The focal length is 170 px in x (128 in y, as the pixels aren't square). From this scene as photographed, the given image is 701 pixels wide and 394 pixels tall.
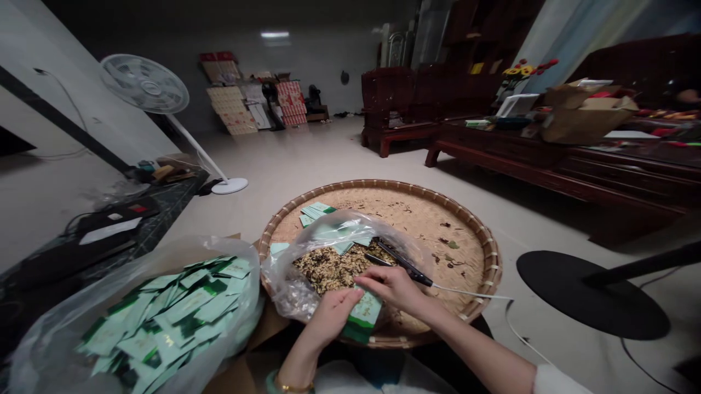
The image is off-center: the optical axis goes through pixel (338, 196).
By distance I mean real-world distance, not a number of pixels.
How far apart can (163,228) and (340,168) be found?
5.629 ft

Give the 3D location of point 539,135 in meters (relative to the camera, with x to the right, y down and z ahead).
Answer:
(1.193, -0.483, 1.012)

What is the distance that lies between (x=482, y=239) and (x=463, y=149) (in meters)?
1.240

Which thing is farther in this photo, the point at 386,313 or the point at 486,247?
the point at 486,247

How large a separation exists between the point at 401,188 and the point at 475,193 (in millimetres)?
1198

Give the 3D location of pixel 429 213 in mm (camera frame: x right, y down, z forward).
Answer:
(341, 83, 638)

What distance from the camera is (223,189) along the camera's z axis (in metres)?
1.802

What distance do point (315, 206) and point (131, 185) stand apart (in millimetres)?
2208

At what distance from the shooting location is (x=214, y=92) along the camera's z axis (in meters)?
3.552

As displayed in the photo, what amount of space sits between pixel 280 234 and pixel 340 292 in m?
0.412

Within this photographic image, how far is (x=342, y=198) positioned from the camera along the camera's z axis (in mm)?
782

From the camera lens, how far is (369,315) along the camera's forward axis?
0.281 metres

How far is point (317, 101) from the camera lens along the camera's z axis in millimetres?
4774

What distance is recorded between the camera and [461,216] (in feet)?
1.858

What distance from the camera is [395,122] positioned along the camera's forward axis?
1923 millimetres

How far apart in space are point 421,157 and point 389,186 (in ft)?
5.278

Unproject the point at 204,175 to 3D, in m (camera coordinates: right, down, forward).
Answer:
(-1.655, -0.345, 2.110)

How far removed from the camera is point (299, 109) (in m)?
4.469

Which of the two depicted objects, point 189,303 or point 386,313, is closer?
point 386,313

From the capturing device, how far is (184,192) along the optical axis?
1.721 meters
